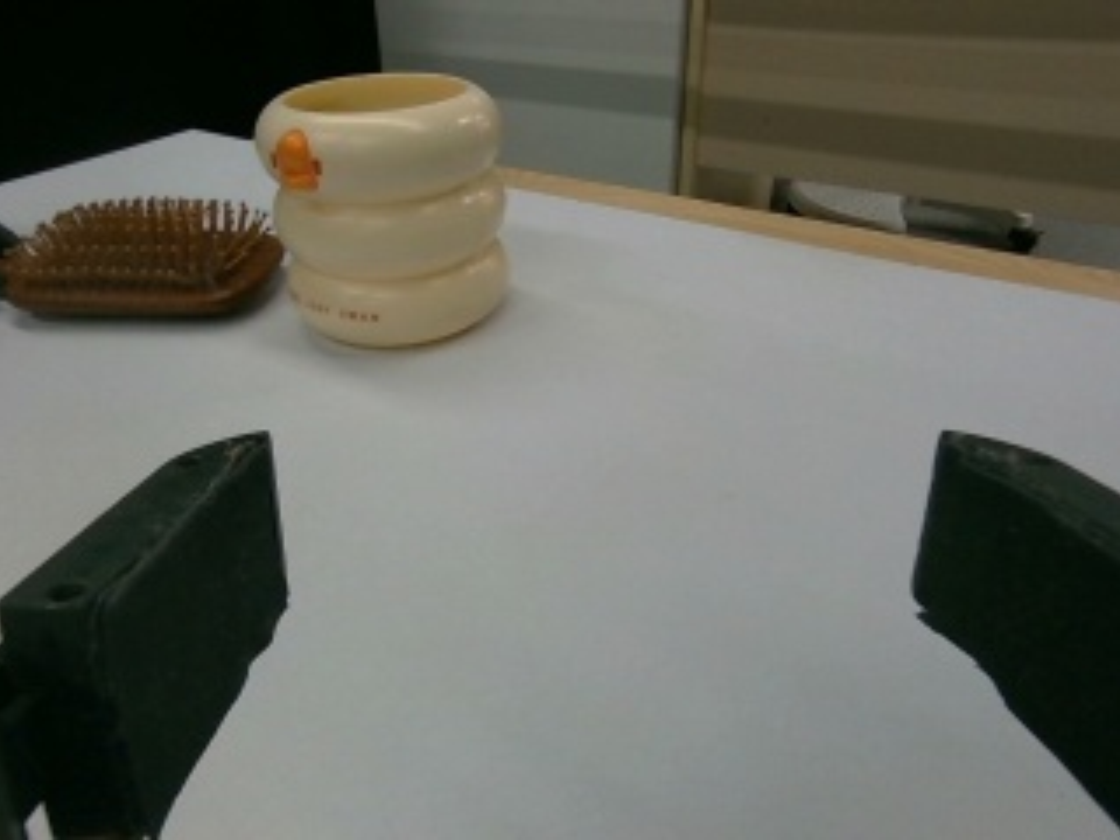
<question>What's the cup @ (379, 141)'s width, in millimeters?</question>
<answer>Approximately 96 millimeters</answer>
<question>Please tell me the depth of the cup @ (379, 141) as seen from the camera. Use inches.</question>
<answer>Approximately 11.2 inches</answer>
